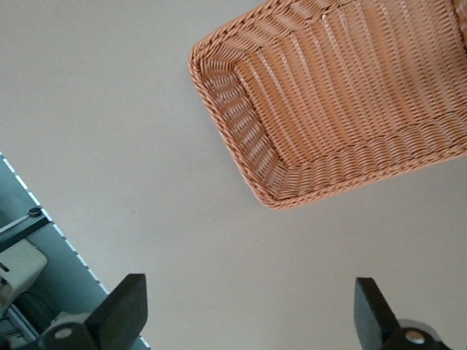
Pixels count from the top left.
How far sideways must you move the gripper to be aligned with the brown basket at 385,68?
Right by 14.9 cm.

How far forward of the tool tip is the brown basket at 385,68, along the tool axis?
About 28.9 cm.

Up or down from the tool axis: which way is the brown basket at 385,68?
Up.

